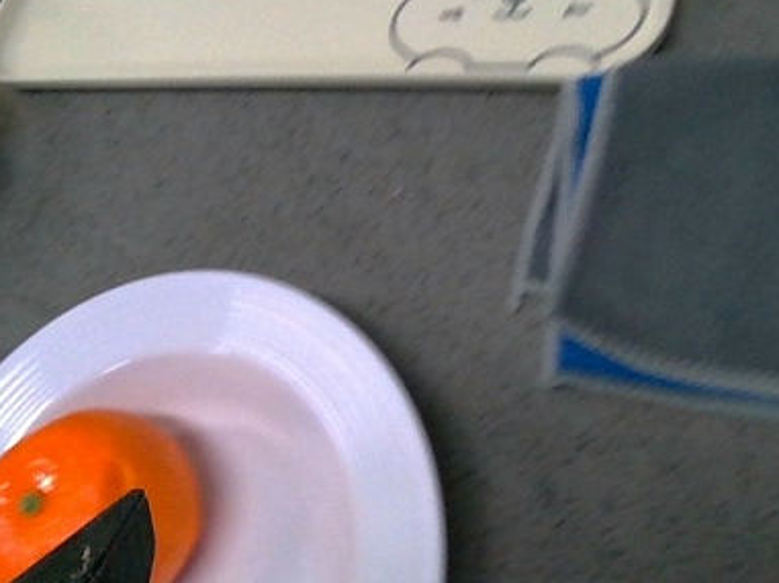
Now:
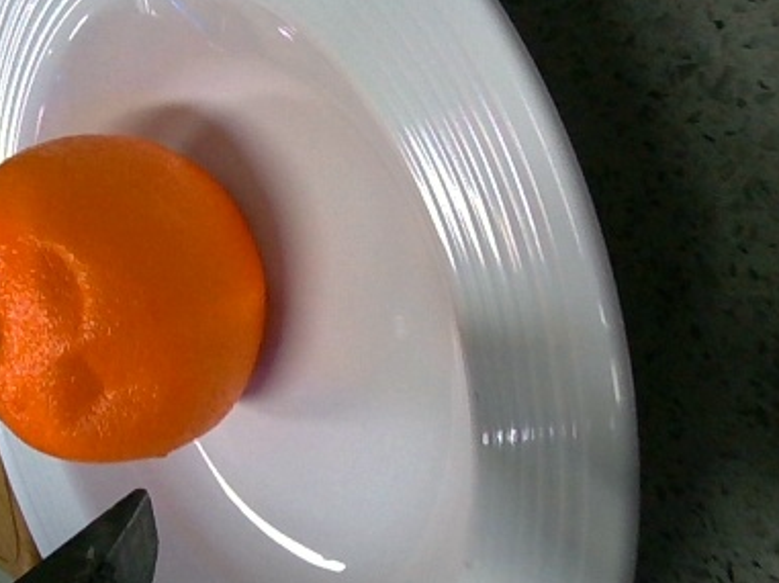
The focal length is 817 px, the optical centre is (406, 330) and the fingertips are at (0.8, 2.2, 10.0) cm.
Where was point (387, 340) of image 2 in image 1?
[289, 567]
